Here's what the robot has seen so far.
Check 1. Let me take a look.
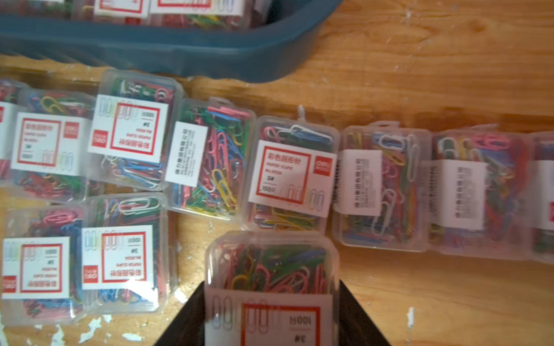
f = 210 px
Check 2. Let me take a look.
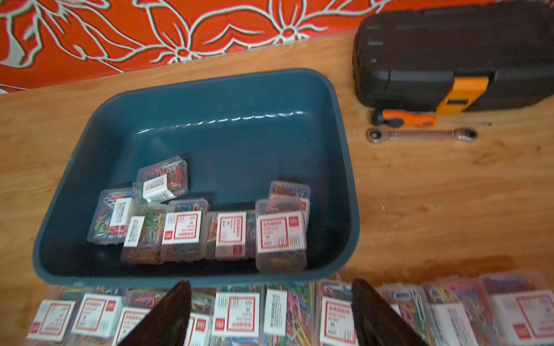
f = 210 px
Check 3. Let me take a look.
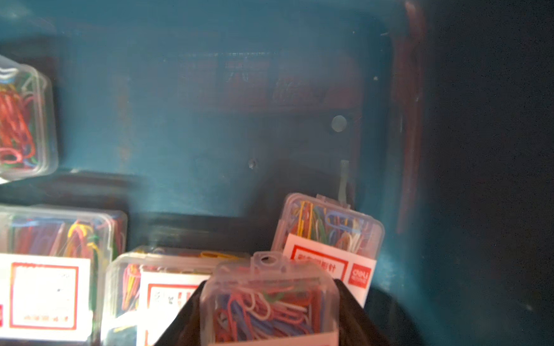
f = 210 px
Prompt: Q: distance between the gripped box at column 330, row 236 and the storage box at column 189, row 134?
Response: About 9 cm.

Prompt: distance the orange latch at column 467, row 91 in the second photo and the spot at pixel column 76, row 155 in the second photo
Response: About 51 cm.

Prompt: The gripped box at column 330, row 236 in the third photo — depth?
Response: About 11 cm.

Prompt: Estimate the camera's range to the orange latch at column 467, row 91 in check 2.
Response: About 27 cm.

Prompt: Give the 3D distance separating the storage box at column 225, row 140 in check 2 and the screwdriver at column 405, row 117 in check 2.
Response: About 27 cm.

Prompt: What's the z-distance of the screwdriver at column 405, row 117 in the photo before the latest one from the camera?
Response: About 30 cm.

